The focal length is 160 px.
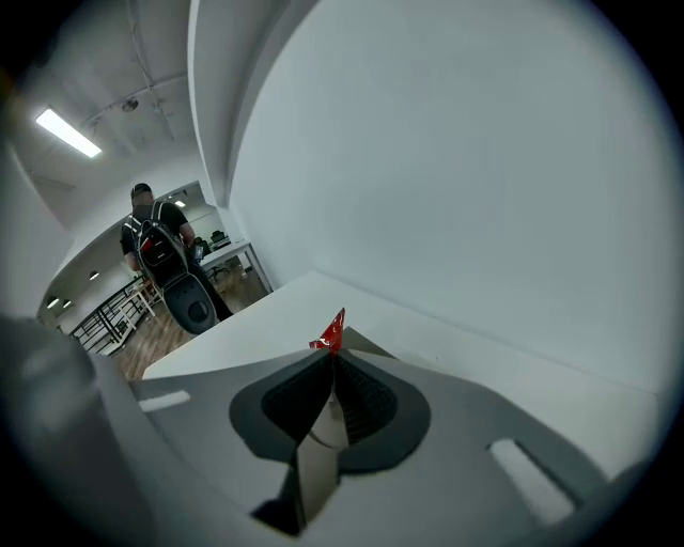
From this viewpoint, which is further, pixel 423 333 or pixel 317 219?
pixel 317 219

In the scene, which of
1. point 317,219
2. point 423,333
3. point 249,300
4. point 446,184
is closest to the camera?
point 446,184

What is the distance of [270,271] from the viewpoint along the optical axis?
1.407 metres

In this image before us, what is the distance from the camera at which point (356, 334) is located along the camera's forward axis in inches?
6.37

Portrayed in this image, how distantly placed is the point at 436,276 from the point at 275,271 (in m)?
1.184

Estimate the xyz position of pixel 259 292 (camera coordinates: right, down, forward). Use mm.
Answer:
(-1218, 352, 2323)

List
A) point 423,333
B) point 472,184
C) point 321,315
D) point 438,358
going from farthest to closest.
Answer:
point 321,315 > point 423,333 > point 438,358 > point 472,184

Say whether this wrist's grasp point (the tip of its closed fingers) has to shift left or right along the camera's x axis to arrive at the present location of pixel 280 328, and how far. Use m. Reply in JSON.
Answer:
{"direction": "left", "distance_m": 0.110}

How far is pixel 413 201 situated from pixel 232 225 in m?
3.231

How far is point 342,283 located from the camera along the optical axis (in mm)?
395

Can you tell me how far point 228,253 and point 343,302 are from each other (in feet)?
6.084

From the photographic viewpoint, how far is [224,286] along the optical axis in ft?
9.647

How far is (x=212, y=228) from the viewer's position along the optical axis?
420.3cm

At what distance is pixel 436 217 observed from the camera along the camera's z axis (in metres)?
0.169

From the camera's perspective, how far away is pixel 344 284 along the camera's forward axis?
0.387m

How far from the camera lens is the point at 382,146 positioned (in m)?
0.174

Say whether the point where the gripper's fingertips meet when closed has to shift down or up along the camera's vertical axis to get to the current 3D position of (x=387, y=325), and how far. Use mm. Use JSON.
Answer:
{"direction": "down", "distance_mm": 37}

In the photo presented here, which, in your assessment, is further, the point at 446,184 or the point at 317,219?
the point at 317,219

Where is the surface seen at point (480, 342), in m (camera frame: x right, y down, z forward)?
(0.189, 0.098, 0.164)

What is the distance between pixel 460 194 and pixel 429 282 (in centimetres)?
12.7

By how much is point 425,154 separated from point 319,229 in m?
0.289

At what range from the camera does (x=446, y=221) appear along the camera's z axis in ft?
0.533

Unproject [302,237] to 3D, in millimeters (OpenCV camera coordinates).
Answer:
(-110, -98, 488)

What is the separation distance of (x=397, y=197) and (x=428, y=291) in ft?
0.473

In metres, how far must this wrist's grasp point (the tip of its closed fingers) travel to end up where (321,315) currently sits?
0.209

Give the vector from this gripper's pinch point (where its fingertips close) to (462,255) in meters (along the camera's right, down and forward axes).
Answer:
(0.153, -0.069, 0.058)

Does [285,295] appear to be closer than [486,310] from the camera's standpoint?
No
